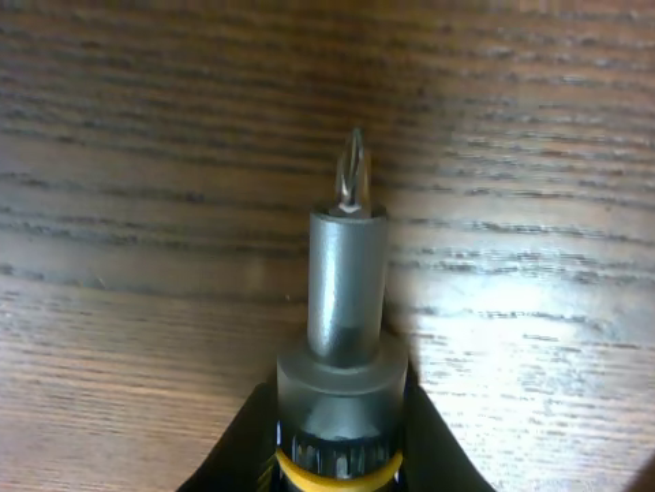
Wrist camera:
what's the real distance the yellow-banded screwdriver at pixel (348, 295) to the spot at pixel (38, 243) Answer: 59 mm
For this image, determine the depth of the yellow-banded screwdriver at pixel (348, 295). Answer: 71 mm
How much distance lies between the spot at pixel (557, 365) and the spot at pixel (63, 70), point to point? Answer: 106 mm
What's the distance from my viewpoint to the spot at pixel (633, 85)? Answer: 66 mm
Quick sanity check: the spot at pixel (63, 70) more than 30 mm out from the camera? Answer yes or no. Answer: yes
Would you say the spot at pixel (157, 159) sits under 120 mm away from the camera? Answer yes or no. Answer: yes
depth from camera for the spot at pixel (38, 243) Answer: 84 mm
